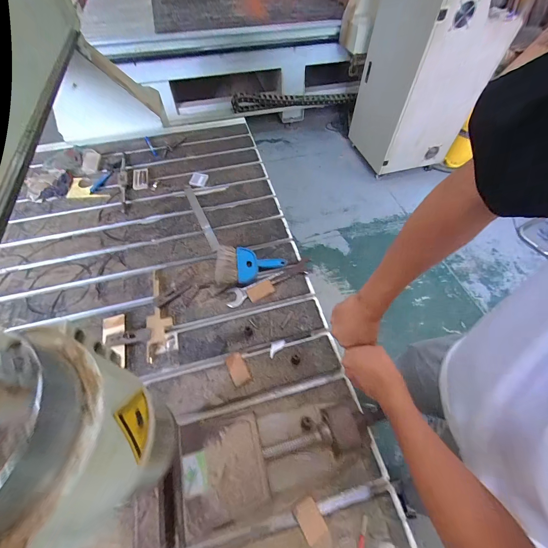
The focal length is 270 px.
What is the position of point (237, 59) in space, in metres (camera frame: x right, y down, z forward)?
(-0.235, -1.394, 1.745)

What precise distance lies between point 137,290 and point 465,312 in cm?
165.9

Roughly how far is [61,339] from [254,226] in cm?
68.7

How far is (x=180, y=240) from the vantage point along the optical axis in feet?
2.638

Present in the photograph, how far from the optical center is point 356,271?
1663mm

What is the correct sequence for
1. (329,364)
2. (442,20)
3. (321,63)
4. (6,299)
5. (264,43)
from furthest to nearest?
1. (321,63)
2. (264,43)
3. (442,20)
4. (6,299)
5. (329,364)

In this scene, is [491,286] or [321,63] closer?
[491,286]

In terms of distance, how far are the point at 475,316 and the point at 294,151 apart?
1.792 metres

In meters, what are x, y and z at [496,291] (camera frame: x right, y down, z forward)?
(1.323, 0.107, 1.593)

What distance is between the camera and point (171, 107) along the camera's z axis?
82.52 inches

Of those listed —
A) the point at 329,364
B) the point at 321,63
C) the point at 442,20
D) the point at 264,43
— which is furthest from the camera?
the point at 321,63

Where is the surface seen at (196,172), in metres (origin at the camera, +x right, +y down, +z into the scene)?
(-0.278, -0.364, 0.960)

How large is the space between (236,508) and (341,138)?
2.555 meters

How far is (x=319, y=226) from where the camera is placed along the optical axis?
1.866 metres

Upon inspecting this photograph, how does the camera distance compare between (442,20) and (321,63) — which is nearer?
(442,20)

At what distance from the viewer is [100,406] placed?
0.156m

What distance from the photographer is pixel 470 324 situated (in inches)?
58.05

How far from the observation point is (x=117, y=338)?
608 mm

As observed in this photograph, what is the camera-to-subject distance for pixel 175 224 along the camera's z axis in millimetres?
837

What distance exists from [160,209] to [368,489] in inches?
35.71

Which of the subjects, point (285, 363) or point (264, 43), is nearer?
point (285, 363)

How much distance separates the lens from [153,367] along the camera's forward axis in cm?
59.6

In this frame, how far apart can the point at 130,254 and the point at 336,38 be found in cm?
243.2
